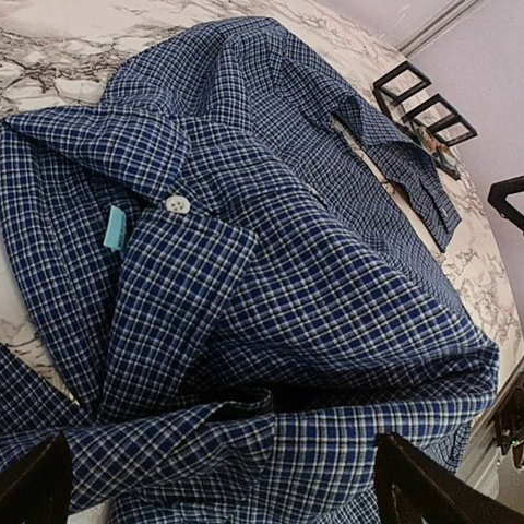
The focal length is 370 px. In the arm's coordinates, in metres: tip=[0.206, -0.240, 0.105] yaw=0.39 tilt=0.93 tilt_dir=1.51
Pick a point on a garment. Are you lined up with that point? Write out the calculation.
Garment: pixel (271, 324)
Where the gripper would land if lowered vertically: (181, 450)
Offset right in the picture ≈ 0.038 m
Offset up in the picture ≈ 0.048 m
Picture right, in the arm's axes = (cos(yaw), sin(yaw)) = (cos(0.39), sin(0.39)) = (0.925, 0.380)
Picture up, in the arm's axes = (-sin(yaw), cos(yaw)) = (-0.380, 0.925)
Move = offset right * picture right + offset up * picture up = 0.038 * (0.925, 0.380) + 0.048 * (-0.380, 0.925) = (0.017, 0.059) m
Goal = tip + move = (0.206, -0.240) + (0.017, 0.059) = (0.223, -0.181) m
Distance to move = sqrt(0.017^2 + 0.059^2) = 0.061 m
Lined up (within 0.02 m)? 0.061 >= 0.02, so no
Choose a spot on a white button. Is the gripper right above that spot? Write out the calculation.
White button: pixel (176, 204)
Where the gripper would land if lowered vertically: (181, 450)
Offset right in the picture ≈ 0.005 m
Offset up in the picture ≈ 0.108 m
Picture right, in the arm's axes = (cos(yaw), sin(yaw)) = (cos(0.39), sin(0.39)) = (0.925, 0.380)
Picture up, in the arm's axes = (-sin(yaw), cos(yaw)) = (-0.380, 0.925)
Move = offset right * picture right + offset up * picture up = 0.005 * (0.925, 0.380) + 0.108 * (-0.380, 0.925) = (-0.036, 0.102) m
Goal = tip + move = (0.206, -0.240) + (-0.036, 0.102) = (0.170, -0.138) m
Distance to move = sqrt((-0.036)^2 + 0.102^2) = 0.108 m
Lined up (within 0.02 m)? 0.108 >= 0.02, so no
